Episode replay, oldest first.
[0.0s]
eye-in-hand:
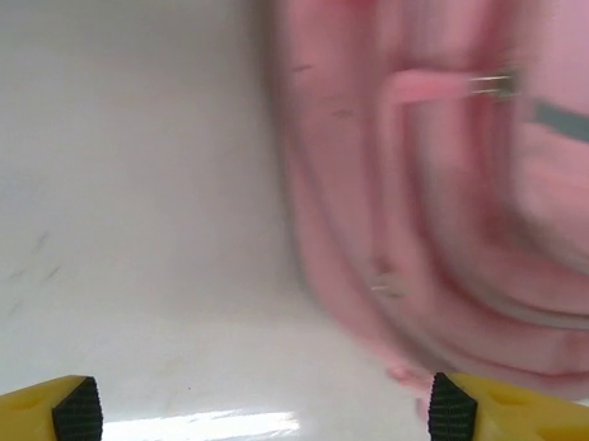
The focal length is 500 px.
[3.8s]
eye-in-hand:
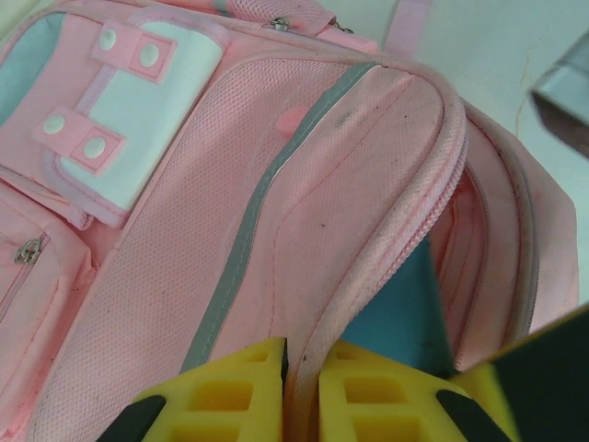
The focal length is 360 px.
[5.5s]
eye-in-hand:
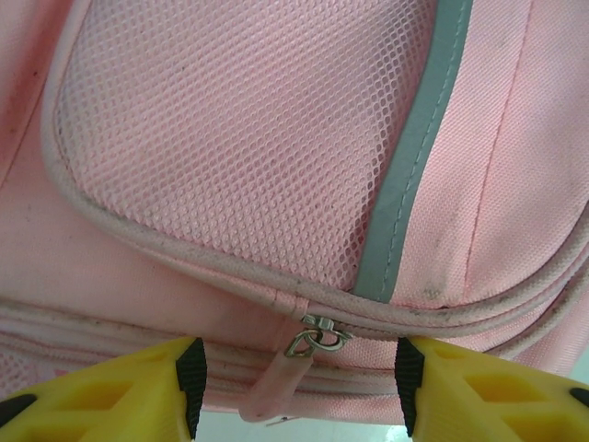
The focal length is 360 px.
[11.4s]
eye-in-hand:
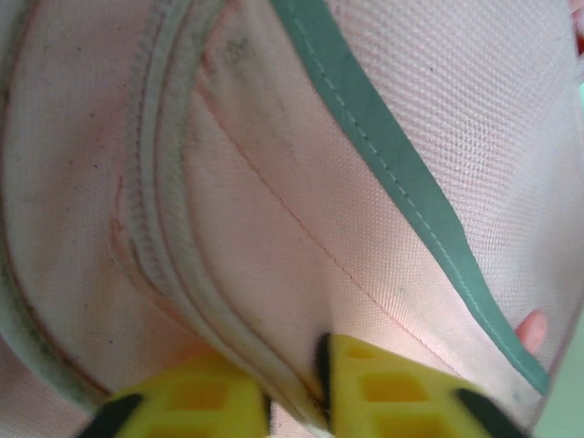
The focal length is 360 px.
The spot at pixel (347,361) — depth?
The estimated depth of the spot at pixel (347,361) from the camera is 7.5 centimetres.
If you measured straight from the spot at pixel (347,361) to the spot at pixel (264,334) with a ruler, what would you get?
The direct distance between the spot at pixel (347,361) and the spot at pixel (264,334) works out to 1.8 centimetres.
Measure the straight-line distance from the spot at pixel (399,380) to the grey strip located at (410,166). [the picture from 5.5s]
The direct distance between the spot at pixel (399,380) and the grey strip located at (410,166) works out to 5.4 centimetres.
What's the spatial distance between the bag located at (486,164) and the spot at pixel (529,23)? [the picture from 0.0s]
In the real scene, the bag located at (486,164) and the spot at pixel (529,23) are separated by 5.3 centimetres, point to point.
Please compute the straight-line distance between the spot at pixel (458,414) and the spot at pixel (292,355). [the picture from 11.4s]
The real-world distance between the spot at pixel (458,414) and the spot at pixel (292,355) is approximately 3.3 centimetres.
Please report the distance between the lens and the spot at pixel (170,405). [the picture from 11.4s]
The estimated depth of the spot at pixel (170,405) from the camera is 6.0 centimetres.
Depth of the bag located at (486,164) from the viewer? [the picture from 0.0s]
The z-distance from the camera to the bag located at (486,164) is 19.7 centimetres.
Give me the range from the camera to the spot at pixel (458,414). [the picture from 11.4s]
The spot at pixel (458,414) is at a depth of 5.6 centimetres.
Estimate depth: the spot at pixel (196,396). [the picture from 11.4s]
The spot at pixel (196,396) appears at a camera distance of 6.4 centimetres.
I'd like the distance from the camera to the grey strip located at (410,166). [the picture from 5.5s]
The camera sees the grey strip located at (410,166) at a depth of 9.0 centimetres.
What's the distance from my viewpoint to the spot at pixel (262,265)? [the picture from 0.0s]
The camera sees the spot at pixel (262,265) at a depth of 27.3 centimetres.
